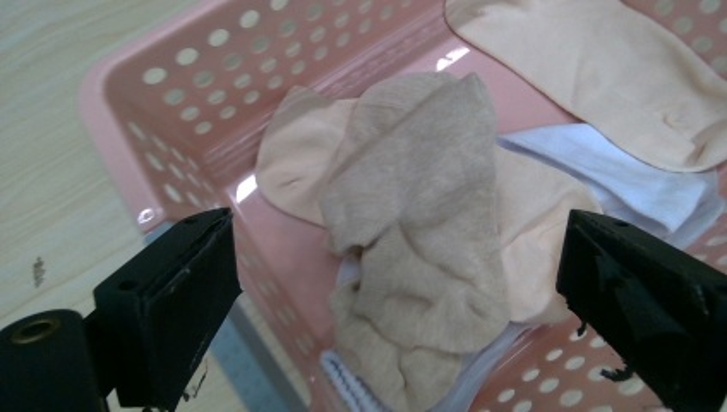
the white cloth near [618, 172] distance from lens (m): 0.191
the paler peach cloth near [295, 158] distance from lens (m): 0.208
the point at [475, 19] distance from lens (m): 0.231
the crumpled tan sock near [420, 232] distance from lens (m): 0.163
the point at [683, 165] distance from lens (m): 0.207
